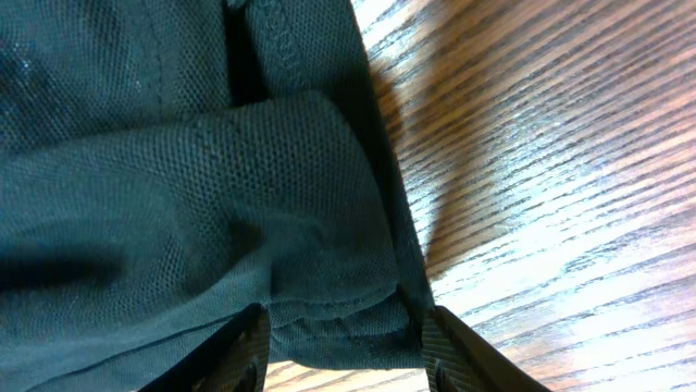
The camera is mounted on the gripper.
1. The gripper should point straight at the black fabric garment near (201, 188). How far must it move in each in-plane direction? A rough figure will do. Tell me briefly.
3cm left and 4cm up in the tool frame.
